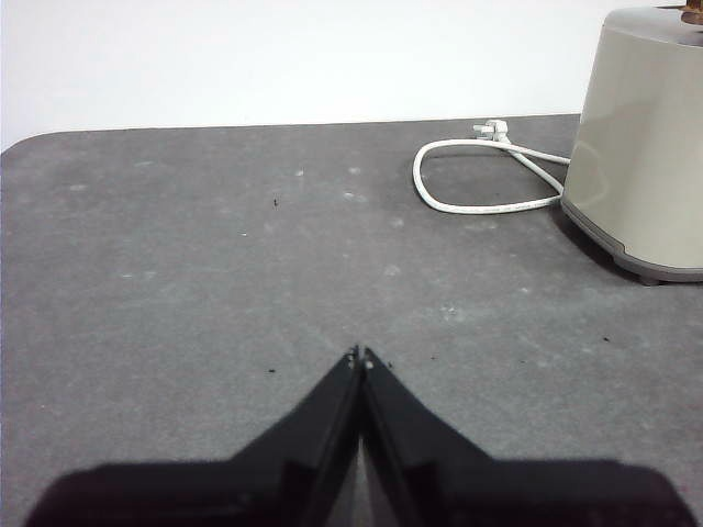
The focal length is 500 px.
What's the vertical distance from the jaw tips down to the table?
The tool tip's height over the table is 0.125 m.
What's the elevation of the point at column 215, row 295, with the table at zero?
Measured up from the table, the point at column 215, row 295 is at 0.000 m.
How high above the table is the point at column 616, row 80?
Relative to the table, the height of the point at column 616, row 80 is 0.138 m.
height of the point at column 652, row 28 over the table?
The point at column 652, row 28 is 0.176 m above the table.
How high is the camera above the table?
The camera is 0.218 m above the table.
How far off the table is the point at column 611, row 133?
Relative to the table, the height of the point at column 611, row 133 is 0.102 m.
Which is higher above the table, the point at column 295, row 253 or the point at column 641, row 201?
Of the point at column 295, row 253 and the point at column 641, row 201, the point at column 641, row 201 is higher.
